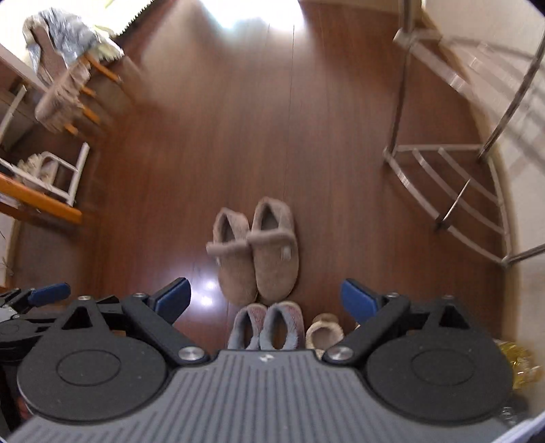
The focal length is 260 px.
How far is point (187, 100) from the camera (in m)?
1.07
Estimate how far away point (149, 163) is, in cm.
102.2
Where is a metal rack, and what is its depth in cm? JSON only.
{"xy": [411, 39], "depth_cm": 30.9}
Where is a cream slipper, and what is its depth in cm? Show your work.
Location: (271, 239)
Edge pixels: (253, 253), (297, 245)
Span in the image = sqrt((297 - 253)^2 + (253 - 245)^2) = 45 px
Physical span ≈ 11.9 cm
Distance = focal length * physical span / span in the image = 260 * 11.9 / 45 = 68.8 cm
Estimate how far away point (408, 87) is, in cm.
74.5
